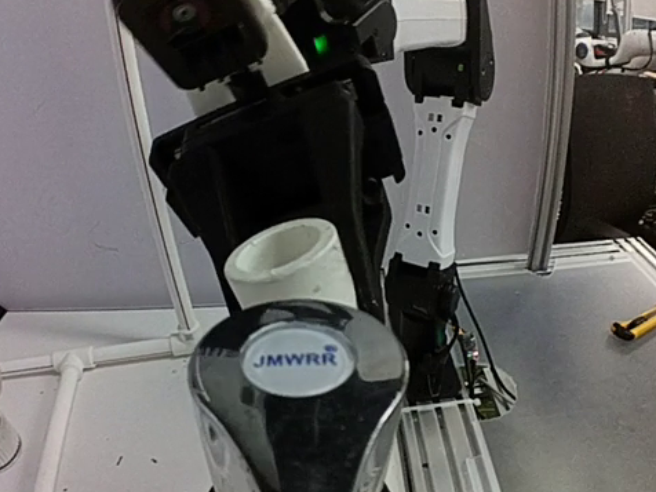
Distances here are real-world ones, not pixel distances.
(1) how far away is point (x=551, y=225) from point (x=166, y=241)
Solution: about 24.0 inches
(2) Compute the norm of the vector from point (x=507, y=112) to point (x=357, y=208).
Solution: about 24.1 inches
(3) From where the camera is, is point (x=166, y=241) the more distant one compared to point (x=551, y=225)?
Solution: no
(4) I want the one farther from the camera, point (x=357, y=208) or point (x=507, y=112).
Solution: point (x=507, y=112)
(5) Pick the farther one: point (x=511, y=398) or point (x=372, y=272).
Solution: point (x=511, y=398)
(6) Give the depth of point (x=222, y=232) relative to the camera.
Solution: about 6.1 inches
